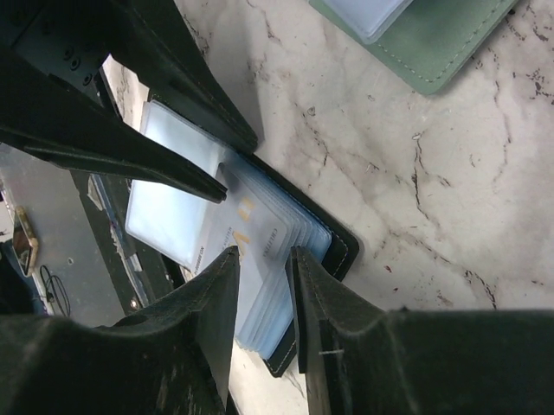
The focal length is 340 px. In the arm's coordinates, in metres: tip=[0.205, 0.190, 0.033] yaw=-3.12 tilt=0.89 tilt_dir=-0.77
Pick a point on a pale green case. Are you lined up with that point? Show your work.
Pale green case: at (426, 47)
Going straight down, the gripper lands at: (278, 249)
Error right in the picture ≈ 0.056 m
Error up in the picture ≈ 0.078 m
Picture right, in the arm's axes = (cos(yaw), sin(yaw)) = (cos(-3.12), sin(-3.12)) = (-1.000, -0.022)
Picture up, in the arm's axes = (-sin(yaw), cos(yaw)) = (0.022, -1.000)
Move = error right × picture right + error up × picture up = 0.056 × (-1.000, -0.022) + 0.078 × (0.022, -1.000) = (-0.054, -0.079) m
New position = tip + move = (0.205, 0.190) + (-0.054, -0.079) = (0.151, 0.111) m
Distance to move = √((-0.054)² + (-0.079)²) = 0.096 m
Lined up (within 0.02 m)? 0.096 ≥ 0.02, so no
